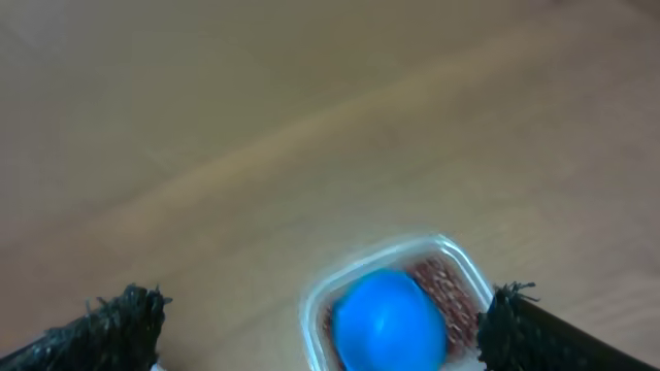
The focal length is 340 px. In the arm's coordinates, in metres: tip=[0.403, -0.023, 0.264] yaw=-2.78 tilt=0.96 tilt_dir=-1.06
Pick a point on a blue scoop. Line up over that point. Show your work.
Blue scoop: pixel (388, 329)
Where the gripper would land: (382, 351)
Error right in the image ~ 0.006 m
Error up in the image ~ 0.017 m
Image right, in the arm's axes = (cos(yaw), sin(yaw)) = (cos(-2.78), sin(-2.78)) = (-0.935, -0.354)
Image up, in the arm's axes = (-sin(yaw), cos(yaw)) = (0.354, -0.935)
Move = error right * image right + error up * image up = 0.006 * (-0.935, -0.354) + 0.017 * (0.354, -0.935) = (0.000, -0.018) m
Target = tip + move = (0.403, -0.023) + (0.000, -0.018) = (0.403, -0.041) m
Distance to move = sqrt(0.000**2 + (-0.018)**2) = 0.018 m
Lined up already (within 0.02 m)? 0.018 < 0.02, so yes
